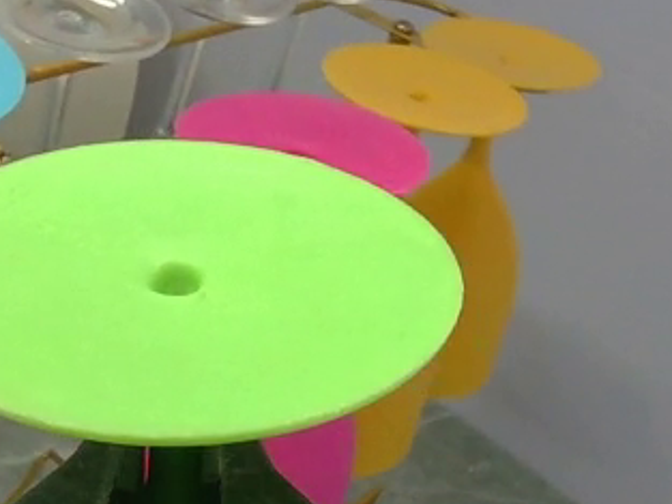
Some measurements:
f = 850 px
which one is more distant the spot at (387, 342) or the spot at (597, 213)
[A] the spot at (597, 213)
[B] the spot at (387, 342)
[A] the spot at (597, 213)
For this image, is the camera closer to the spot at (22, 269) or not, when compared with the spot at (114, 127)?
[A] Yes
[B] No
[A] Yes
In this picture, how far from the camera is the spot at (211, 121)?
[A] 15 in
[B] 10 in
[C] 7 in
[B] 10 in
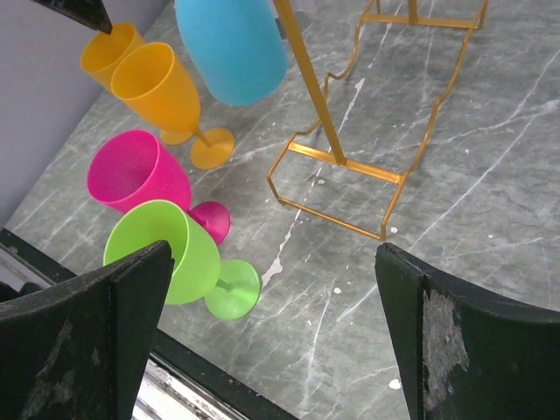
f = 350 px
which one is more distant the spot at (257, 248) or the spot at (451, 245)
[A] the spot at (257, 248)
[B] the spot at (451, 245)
[A] the spot at (257, 248)
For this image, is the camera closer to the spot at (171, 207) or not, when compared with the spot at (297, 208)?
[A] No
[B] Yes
[B] Yes
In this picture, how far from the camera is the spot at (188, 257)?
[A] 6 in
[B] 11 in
[B] 11 in
